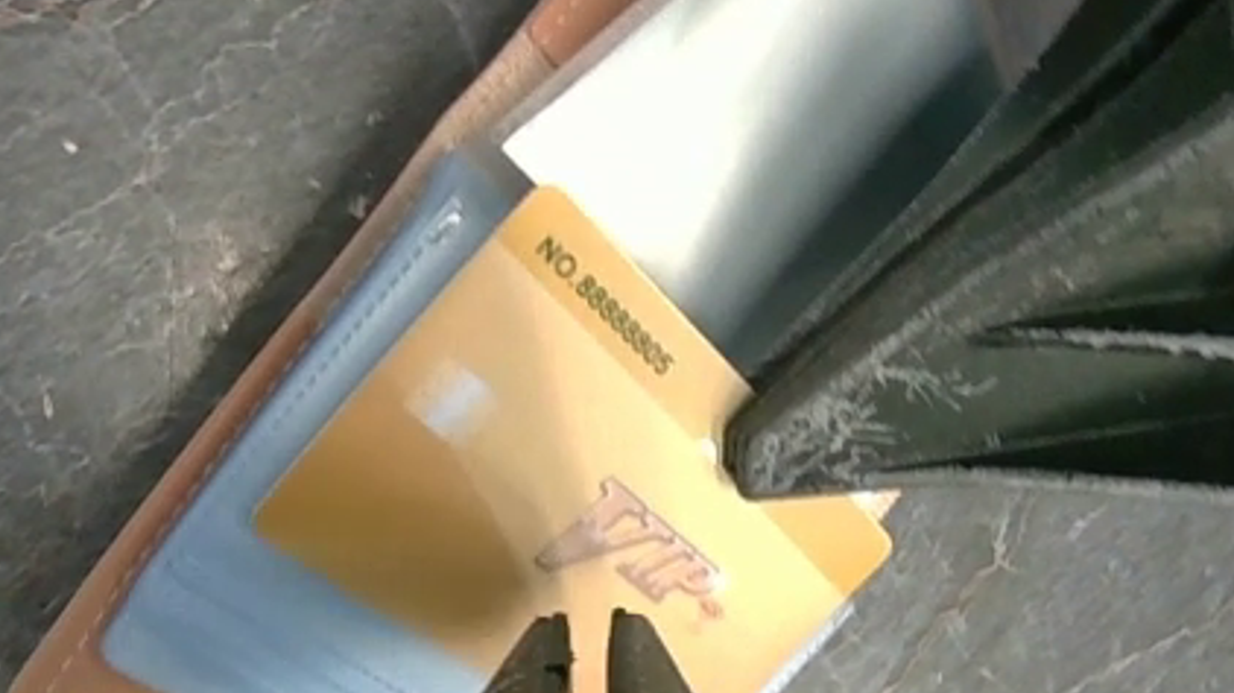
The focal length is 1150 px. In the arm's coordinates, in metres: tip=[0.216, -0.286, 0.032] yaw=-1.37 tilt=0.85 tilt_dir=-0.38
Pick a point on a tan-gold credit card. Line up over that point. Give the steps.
Tan-gold credit card: pixel (527, 469)
Spot straight below the gripper: (501, 609)
Error right in the image ≈ -0.004 m
Error up in the image ≈ 0.023 m
Image right, in the arm's axes = (cos(yaw), sin(yaw)) = (cos(-1.37), sin(-1.37)) = (0.199, -0.980)
Image up, in the arm's axes = (-sin(yaw), cos(yaw)) = (0.980, 0.199)
Move = error right × image right + error up × image up = -0.004 × (0.199, -0.980) + 0.023 × (0.980, 0.199) = (0.022, 0.008) m
Target = tip + move = (0.216, -0.286) + (0.022, 0.008) = (0.238, -0.278) m
Distance to move = √(0.022² + 0.008²) = 0.023 m
Lined up before moving (within 0.02 m)? 0.023 ≥ 0.02, so no
